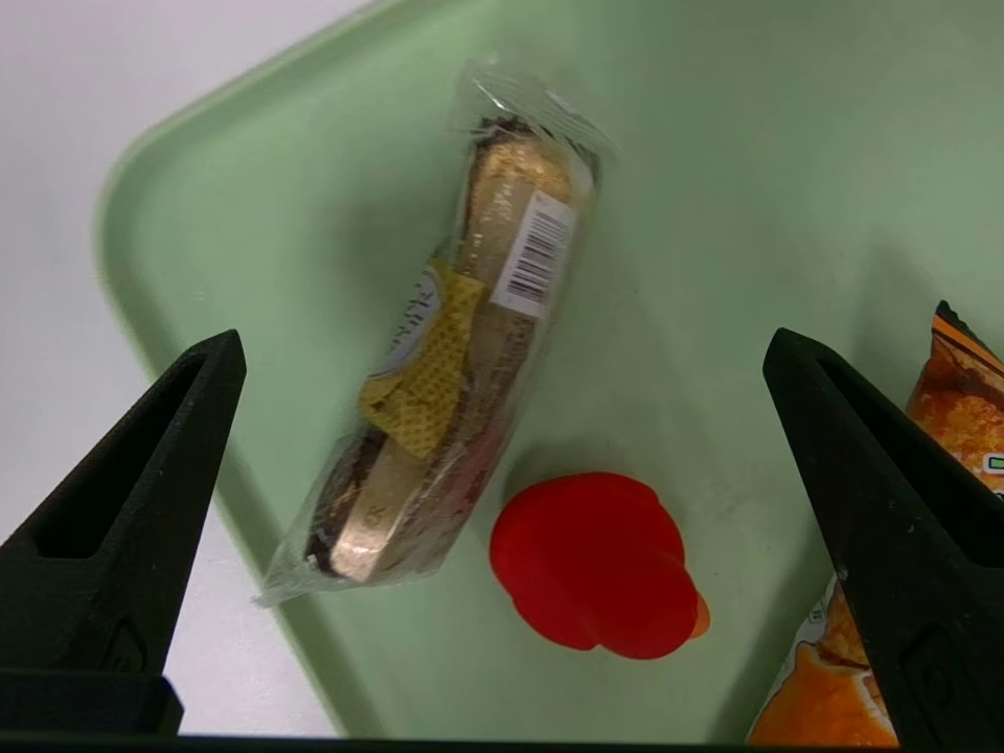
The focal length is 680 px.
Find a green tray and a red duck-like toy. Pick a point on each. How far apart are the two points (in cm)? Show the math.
Green tray: pixel (761, 156), depth ~ 17.8 cm
Red duck-like toy: pixel (596, 566), depth ~ 15.8 cm
Gap across the image ~ 11.3 cm
Depth gap = 17.8 - 15.8 = 2.0 cm
Total distance = sqrt(gap across the image**2 + depth gap**2) = sqrt(11.3**2 + 2.0**2) = 11.5 cm
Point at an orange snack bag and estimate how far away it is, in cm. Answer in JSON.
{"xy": [1003, 440], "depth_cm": 13.3}
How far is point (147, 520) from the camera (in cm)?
8.1
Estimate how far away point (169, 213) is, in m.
0.187
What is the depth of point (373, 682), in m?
0.196
